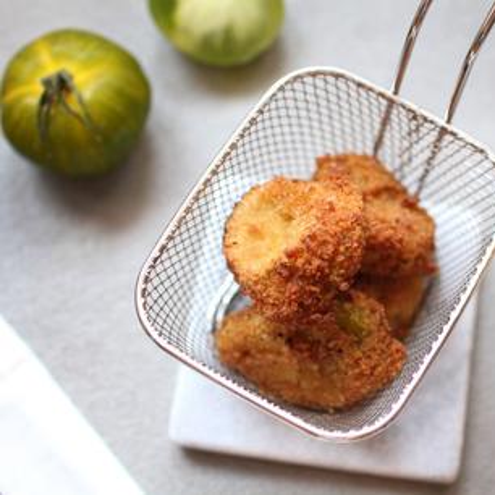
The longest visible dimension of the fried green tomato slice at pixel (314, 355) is 6.8 centimeters.
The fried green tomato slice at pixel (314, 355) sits 50.2 centimeters from the camera.
